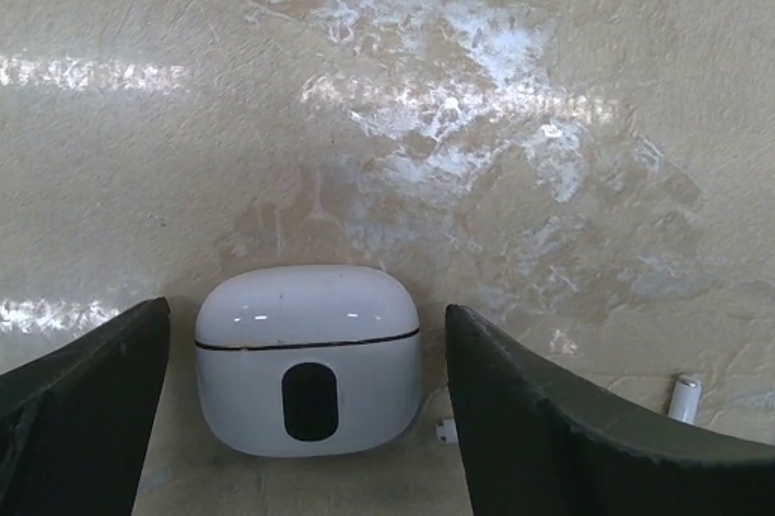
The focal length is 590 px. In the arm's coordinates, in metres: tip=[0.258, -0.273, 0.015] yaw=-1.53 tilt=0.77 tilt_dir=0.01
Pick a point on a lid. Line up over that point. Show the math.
Lid: at (286, 307)
Spot straight below the gripper: (305, 319)
Error right in the image ≈ -0.005 m
Error up in the image ≈ 0.006 m
Image right, in the arm's axes = (cos(yaw), sin(yaw)) = (cos(-1.53), sin(-1.53)) = (0.041, -0.999)
Image up, in the arm's axes = (-sin(yaw), cos(yaw)) = (0.999, 0.041)
Move = error right · image right + error up · image up = -0.005 · (0.041, -0.999) + 0.006 · (0.999, 0.041) = (0.006, 0.005) m
Target = tip + move = (0.258, -0.273) + (0.006, 0.005) = (0.264, -0.268) m
Length of the move = √(0.006² + 0.005²) = 0.008 m
Lined up before moving (within 0.02 m)? 0.008 < 0.02, so yes
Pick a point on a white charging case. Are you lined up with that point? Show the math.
White charging case: at (309, 349)
Spot straight below the gripper: (305, 319)
Error right in the image ≈ 0.001 m
Error up in the image ≈ -0.002 m
Image right, in the arm's axes = (cos(yaw), sin(yaw)) = (cos(-1.53), sin(-1.53)) = (0.041, -0.999)
Image up, in the arm's axes = (-sin(yaw), cos(yaw)) = (0.999, 0.041)
Move = error right · image right + error up · image up = 0.001 · (0.041, -0.999) + (-0.002) · (0.999, 0.041) = (-0.002, -0.001) m
Target = tip + move = (0.258, -0.273) + (-0.002, -0.001) = (0.256, -0.274) m
Length of the move = √((-0.002)² + (-0.001)²) = 0.002 m
Lined up (within 0.02 m)? 0.002 < 0.02, so yes
